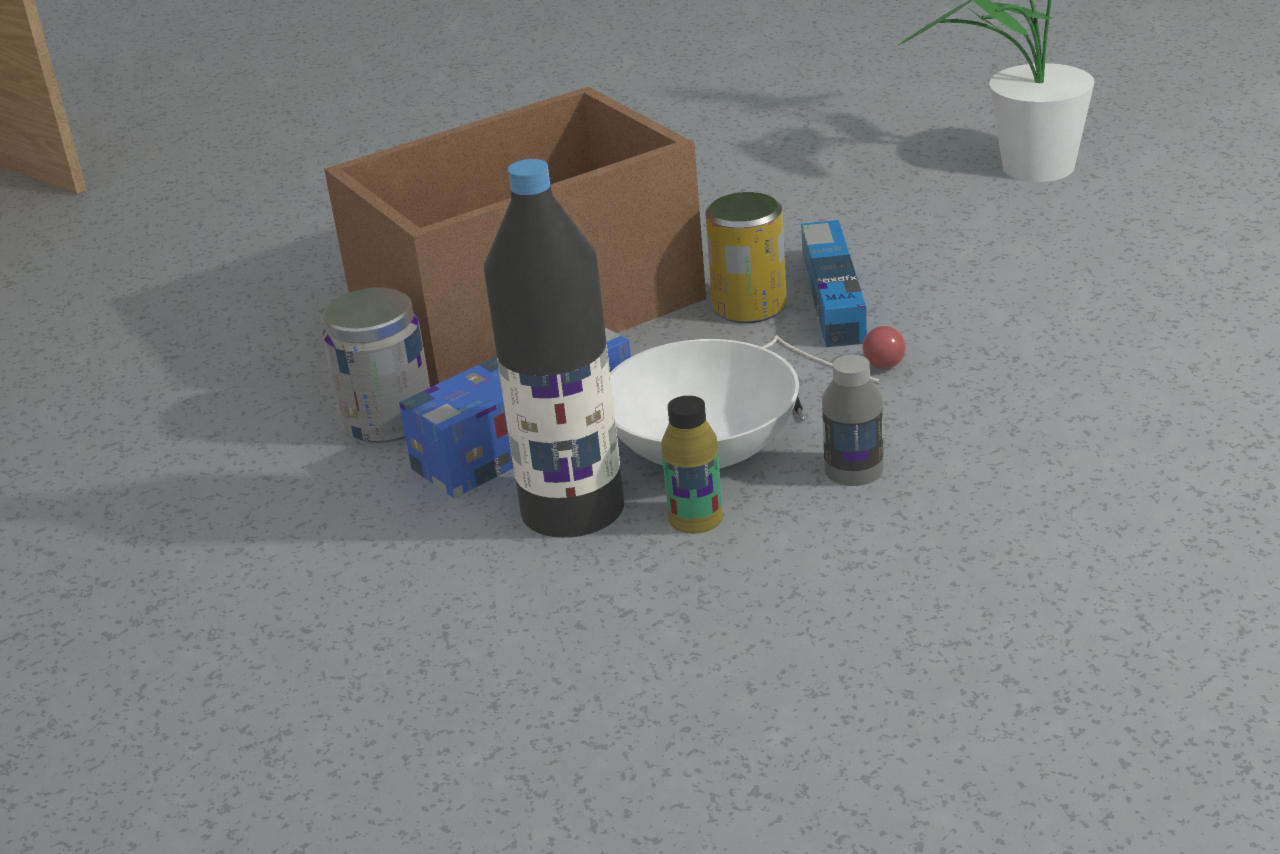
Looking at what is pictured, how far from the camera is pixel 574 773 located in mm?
1218

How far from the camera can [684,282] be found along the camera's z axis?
1759mm

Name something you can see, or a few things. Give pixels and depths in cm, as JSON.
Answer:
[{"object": "bottle", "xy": [852, 424], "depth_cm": 144.9}]

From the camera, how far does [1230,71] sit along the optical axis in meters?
2.162

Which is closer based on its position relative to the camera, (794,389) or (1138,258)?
(794,389)

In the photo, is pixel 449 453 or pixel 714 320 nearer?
pixel 449 453

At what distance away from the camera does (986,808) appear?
115.6 centimetres

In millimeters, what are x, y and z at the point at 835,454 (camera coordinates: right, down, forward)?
(163, 23, 1472)

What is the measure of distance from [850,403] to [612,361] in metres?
0.242

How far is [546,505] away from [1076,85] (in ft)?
2.754

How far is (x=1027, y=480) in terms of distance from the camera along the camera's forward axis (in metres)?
1.466

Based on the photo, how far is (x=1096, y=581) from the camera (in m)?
1.346

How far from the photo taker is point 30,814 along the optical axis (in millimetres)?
1230

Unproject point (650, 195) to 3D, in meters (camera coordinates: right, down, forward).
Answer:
(0.010, -0.221, 1.691)

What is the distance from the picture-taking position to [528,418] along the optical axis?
1.399m

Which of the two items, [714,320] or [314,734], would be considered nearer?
[314,734]

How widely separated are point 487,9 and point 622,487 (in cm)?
132.1

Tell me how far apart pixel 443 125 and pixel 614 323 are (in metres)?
0.617
